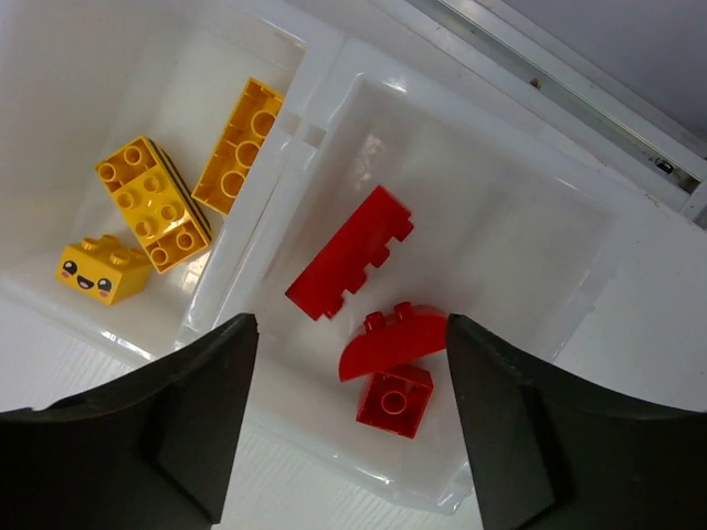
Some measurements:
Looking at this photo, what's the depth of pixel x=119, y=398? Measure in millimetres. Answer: 79 mm
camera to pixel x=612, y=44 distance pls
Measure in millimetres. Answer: 218 mm
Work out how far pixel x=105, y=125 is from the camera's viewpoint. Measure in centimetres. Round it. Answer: 22 cm
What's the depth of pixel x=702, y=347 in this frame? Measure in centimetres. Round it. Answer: 23 cm
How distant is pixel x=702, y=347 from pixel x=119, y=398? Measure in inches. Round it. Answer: 11 in
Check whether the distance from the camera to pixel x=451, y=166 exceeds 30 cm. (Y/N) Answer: N
